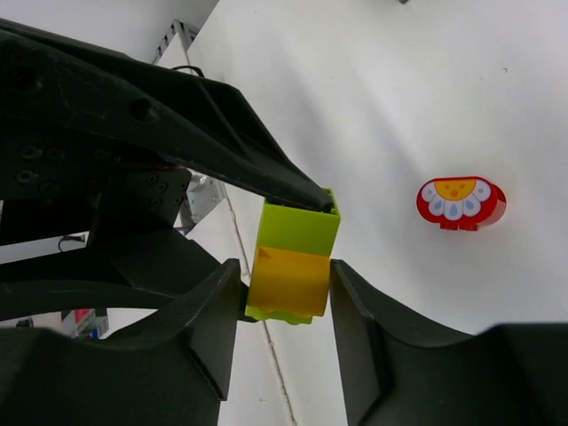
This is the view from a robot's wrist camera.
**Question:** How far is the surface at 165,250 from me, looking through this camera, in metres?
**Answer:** 0.185

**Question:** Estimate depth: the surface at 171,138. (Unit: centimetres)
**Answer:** 12.5

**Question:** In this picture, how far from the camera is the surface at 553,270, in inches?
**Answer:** 10.2

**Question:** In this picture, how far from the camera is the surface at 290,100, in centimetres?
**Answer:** 46.8

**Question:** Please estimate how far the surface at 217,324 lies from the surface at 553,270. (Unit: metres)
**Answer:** 0.272

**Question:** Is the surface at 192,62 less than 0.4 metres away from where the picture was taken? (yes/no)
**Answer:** No

